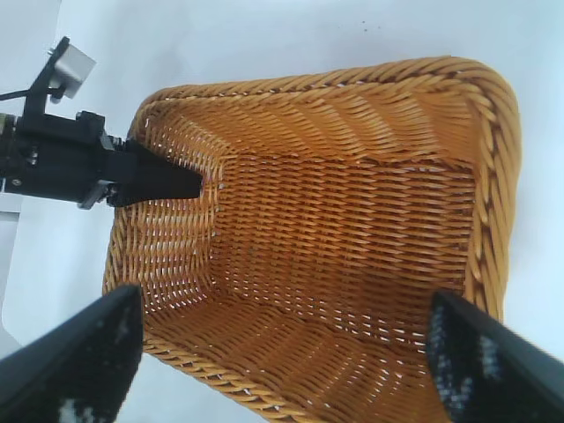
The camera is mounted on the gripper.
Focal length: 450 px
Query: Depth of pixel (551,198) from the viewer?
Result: 10 in.
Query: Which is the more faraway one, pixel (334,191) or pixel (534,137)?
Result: Pixel (334,191).
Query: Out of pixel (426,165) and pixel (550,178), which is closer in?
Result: Pixel (550,178).
